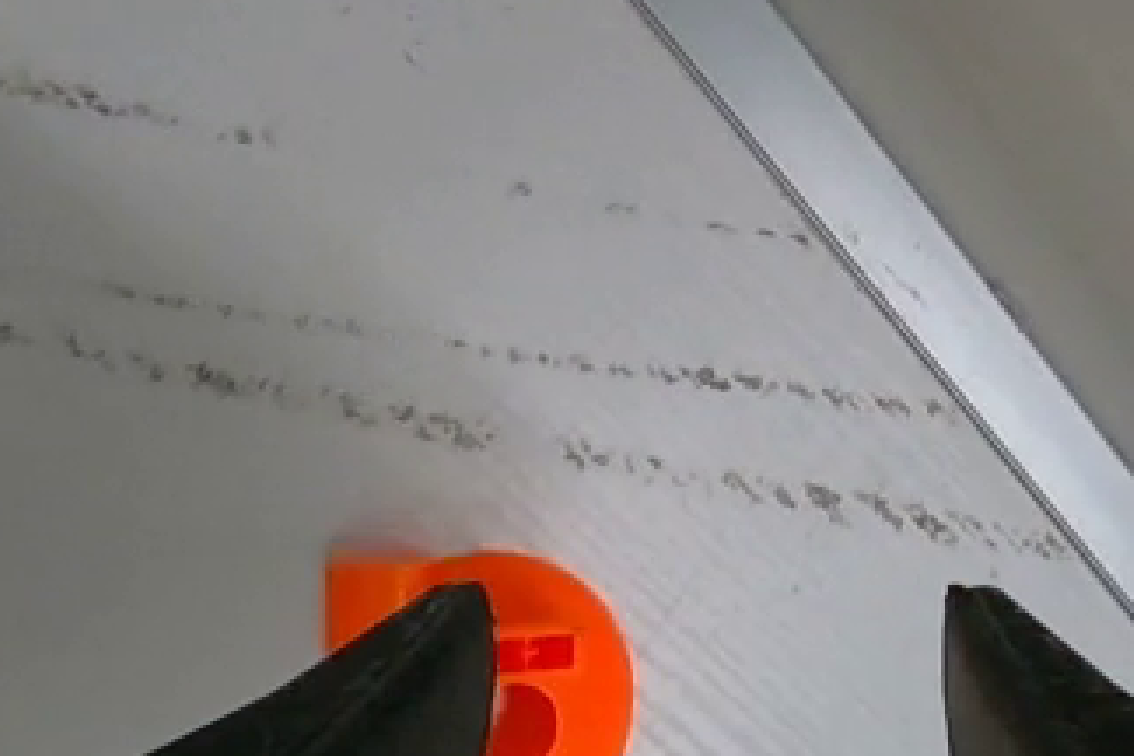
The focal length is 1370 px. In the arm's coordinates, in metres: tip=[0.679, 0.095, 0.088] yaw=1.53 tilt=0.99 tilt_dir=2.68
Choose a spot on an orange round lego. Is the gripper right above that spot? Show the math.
Orange round lego: at (561, 652)
Going straight down, the gripper lands at: (503, 567)
Error right in the picture ≈ 0.007 m
Error up in the picture ≈ -0.013 m
Picture right, in the arm's axes = (cos(yaw), sin(yaw)) = (cos(1.53), sin(1.53)) = (0.041, 0.999)
Picture up, in the arm's axes = (-sin(yaw), cos(yaw)) = (-0.999, 0.041)
Move = error right × picture right + error up × picture up = 0.007 × (0.041, 0.999) + (-0.013) × (-0.999, 0.041) = (0.013, 0.006) m
Goal = tip + move = (0.679, 0.095) + (0.013, 0.006) = (0.692, 0.101) m
Length of the move = √(0.013² + 0.006²) = 0.014 m
Lined up (within 0.02 m)? 0.014 < 0.02, so yes
